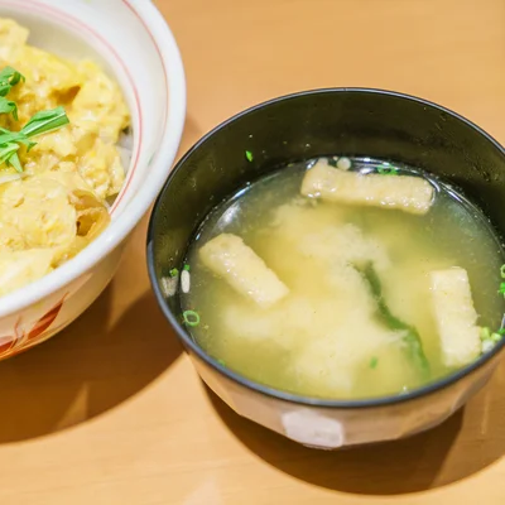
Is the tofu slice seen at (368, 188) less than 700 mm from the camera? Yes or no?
yes
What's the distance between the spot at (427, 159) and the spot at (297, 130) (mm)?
41 mm
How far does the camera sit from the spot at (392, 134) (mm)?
382 mm
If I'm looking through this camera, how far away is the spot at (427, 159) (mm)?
382 mm
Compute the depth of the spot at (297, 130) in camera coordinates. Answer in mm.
385 mm
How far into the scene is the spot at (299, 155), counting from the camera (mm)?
394 mm
